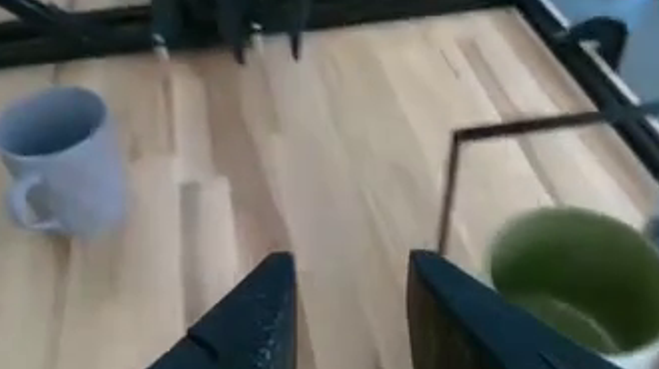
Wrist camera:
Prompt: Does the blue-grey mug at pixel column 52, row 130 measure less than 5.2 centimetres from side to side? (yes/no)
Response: no

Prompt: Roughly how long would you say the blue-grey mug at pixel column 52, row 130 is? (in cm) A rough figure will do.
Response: 12

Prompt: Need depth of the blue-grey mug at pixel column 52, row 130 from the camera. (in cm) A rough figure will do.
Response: 52

